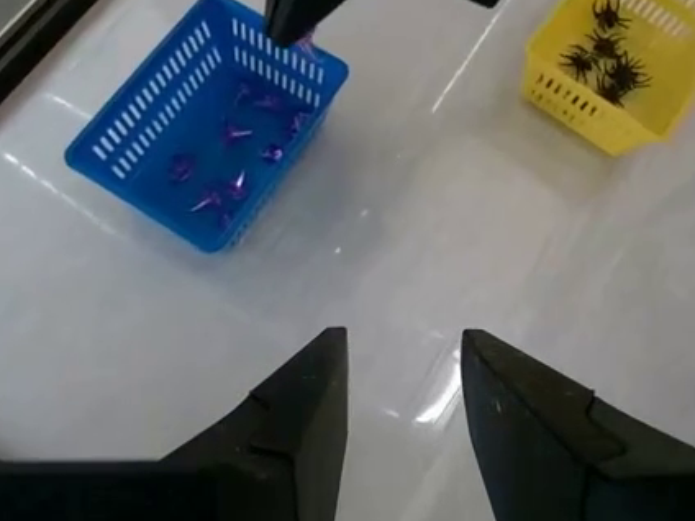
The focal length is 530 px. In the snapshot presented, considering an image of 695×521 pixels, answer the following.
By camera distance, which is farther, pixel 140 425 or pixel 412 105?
pixel 412 105

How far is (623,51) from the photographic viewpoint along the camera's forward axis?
420mm

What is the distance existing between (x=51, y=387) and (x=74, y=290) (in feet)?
0.207

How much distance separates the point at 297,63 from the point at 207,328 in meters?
0.190

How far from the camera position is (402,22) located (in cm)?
42.4

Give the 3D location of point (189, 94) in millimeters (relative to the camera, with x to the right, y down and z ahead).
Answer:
(-114, -120, 385)

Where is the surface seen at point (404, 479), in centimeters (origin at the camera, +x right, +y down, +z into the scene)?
(3.6, 13.7, 33.2)

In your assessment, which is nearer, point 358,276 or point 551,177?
point 358,276

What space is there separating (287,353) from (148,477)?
0.319 metres

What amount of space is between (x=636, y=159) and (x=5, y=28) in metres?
0.484

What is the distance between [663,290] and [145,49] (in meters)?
0.424

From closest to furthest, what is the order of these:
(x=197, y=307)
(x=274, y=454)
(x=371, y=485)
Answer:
1. (x=274, y=454)
2. (x=371, y=485)
3. (x=197, y=307)

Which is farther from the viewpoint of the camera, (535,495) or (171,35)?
(171,35)

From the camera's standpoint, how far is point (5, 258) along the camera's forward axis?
35.9 centimetres

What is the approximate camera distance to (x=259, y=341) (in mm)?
352

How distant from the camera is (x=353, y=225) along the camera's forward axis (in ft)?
1.234

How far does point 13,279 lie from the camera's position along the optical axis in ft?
1.167

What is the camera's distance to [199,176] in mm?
378

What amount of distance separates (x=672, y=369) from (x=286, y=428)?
376mm

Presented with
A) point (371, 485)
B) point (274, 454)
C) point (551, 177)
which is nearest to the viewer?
point (274, 454)

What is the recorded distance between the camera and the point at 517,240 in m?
0.378

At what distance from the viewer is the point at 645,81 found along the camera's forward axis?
411 mm

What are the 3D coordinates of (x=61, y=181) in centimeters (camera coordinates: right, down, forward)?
(-20.1, -5.6, 37.6)
